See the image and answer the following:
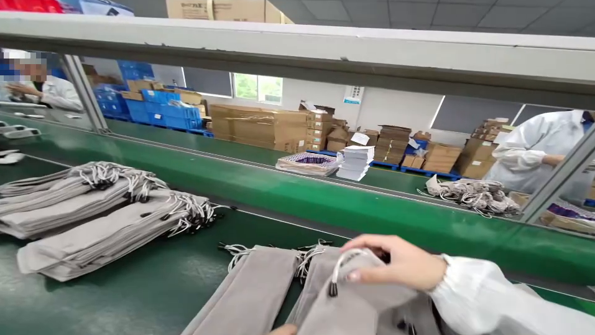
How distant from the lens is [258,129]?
134.2 centimetres

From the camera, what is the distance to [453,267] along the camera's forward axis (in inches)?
5.97

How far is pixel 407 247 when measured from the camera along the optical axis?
18.7 cm

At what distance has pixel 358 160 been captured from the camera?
767 millimetres

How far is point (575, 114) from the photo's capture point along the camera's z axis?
58.8cm

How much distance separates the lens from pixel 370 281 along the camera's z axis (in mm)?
178

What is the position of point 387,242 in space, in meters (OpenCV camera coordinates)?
(0.104, 0.116, 0.200)

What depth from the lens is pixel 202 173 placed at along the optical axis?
829 millimetres

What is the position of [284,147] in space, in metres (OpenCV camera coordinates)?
(-0.073, -0.183, 1.423)

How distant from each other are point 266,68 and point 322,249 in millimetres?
678

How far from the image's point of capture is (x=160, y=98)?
5.29 metres

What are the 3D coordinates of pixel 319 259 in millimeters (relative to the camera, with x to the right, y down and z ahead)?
(38, 209, 314)

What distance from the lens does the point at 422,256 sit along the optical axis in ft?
0.57
